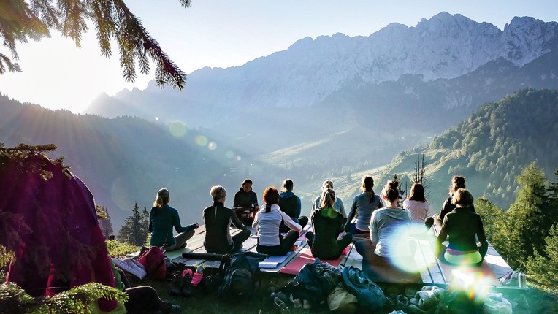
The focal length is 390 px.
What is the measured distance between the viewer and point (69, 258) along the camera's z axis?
2.09 m

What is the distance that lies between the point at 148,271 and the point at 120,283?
3.34 metres

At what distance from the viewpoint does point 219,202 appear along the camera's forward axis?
817 centimetres

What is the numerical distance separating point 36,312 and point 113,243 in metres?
9.99

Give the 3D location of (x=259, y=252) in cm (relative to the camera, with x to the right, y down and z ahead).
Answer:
(-43, 208, 829)

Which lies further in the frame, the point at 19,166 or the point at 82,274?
the point at 82,274

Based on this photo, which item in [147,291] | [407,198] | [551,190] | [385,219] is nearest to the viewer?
[147,291]

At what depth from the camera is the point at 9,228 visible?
1.74 metres

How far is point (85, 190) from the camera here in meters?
3.02

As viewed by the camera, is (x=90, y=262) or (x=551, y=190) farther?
(x=551, y=190)

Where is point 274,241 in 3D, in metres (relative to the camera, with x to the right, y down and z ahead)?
(-0.09, 1.83, 8.27)

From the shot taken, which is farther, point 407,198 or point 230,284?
point 407,198

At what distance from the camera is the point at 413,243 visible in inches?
297

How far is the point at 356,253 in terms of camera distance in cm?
844

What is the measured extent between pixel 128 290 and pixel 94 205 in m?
2.99

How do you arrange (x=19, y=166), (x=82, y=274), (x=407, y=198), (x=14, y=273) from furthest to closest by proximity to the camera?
1. (x=407, y=198)
2. (x=14, y=273)
3. (x=82, y=274)
4. (x=19, y=166)

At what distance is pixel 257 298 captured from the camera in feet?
22.1

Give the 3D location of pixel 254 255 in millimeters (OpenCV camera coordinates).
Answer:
(-504, 2031, 7788)

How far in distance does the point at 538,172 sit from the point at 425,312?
35.4 meters

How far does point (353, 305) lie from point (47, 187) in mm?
5117

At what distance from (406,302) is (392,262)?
1.07m

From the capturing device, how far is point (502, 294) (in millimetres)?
6413

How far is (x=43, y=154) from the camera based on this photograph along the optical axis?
2.30 m
